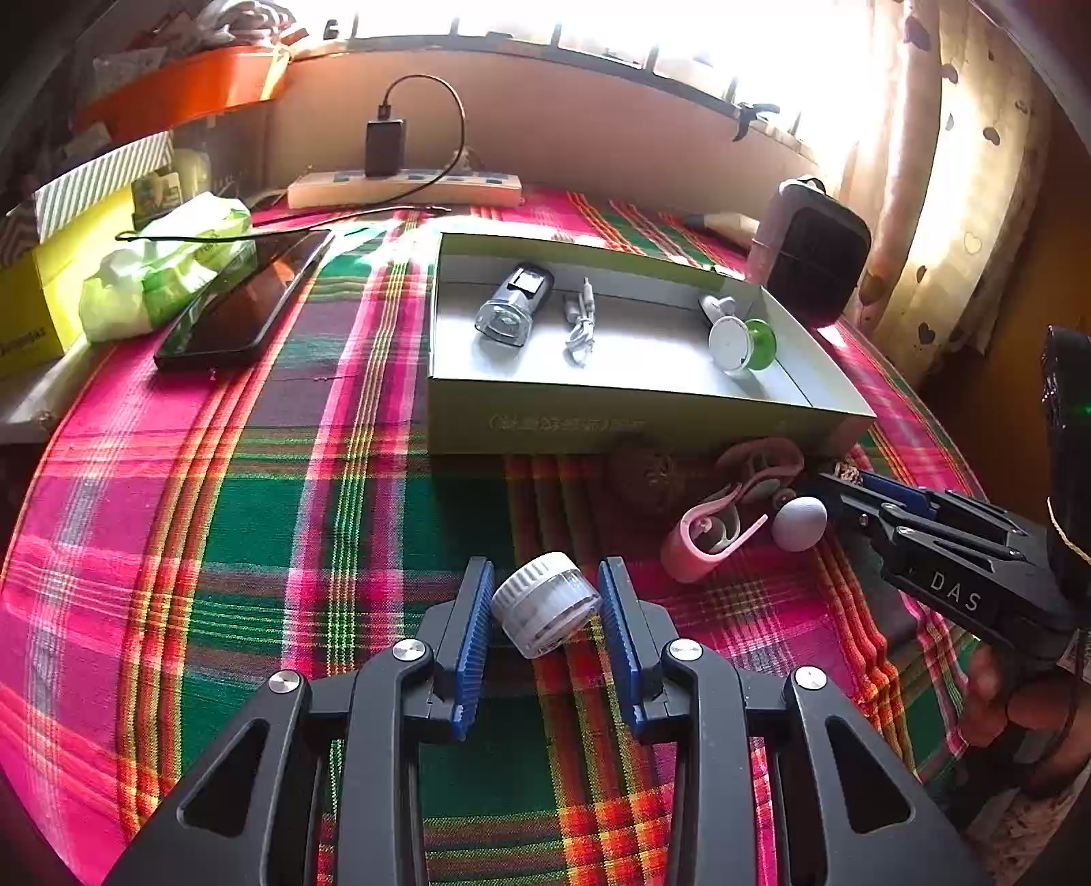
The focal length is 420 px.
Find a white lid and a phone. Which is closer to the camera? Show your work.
White lid: pixel (543, 607), depth: about 10.0 cm
Phone: pixel (239, 307), depth: about 18.3 cm
Depths: 10.0 < 18.3
Closer to the camera: white lid
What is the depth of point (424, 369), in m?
0.18
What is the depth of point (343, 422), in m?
0.16
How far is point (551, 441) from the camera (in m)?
0.16
